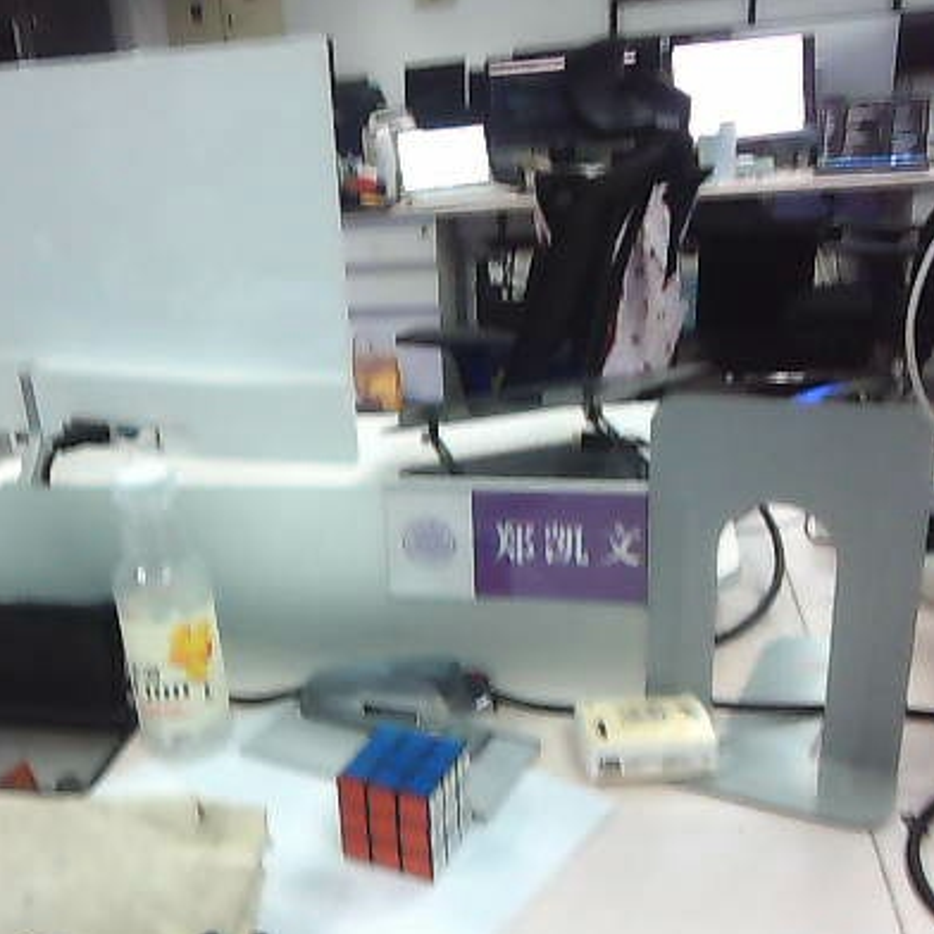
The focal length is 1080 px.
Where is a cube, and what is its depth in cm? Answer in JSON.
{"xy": [401, 789], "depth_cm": 59.9}
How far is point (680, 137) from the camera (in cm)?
163.2
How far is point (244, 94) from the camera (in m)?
0.797
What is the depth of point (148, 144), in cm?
84.6
